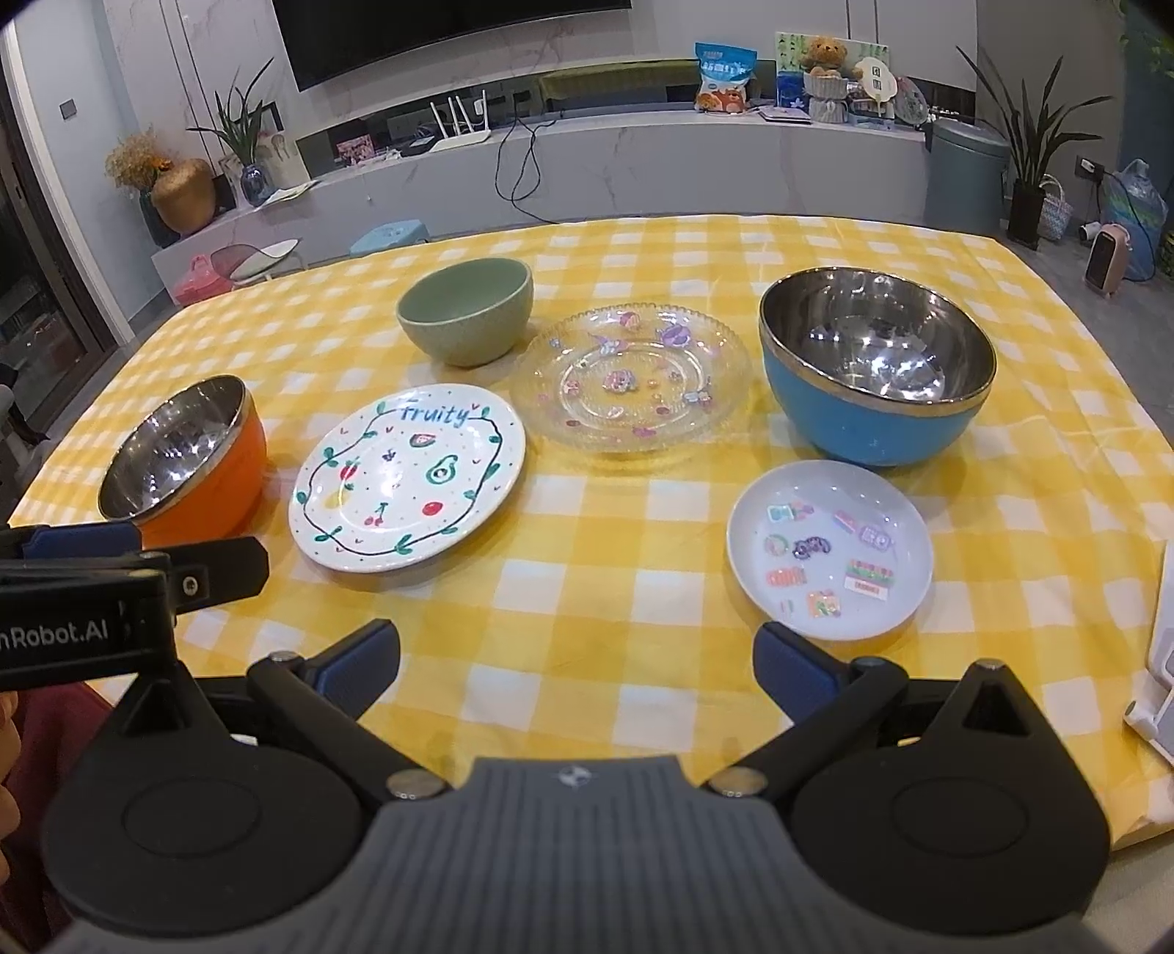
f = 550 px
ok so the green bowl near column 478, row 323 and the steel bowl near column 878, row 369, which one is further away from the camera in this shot The green bowl
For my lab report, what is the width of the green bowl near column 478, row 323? 8.8cm
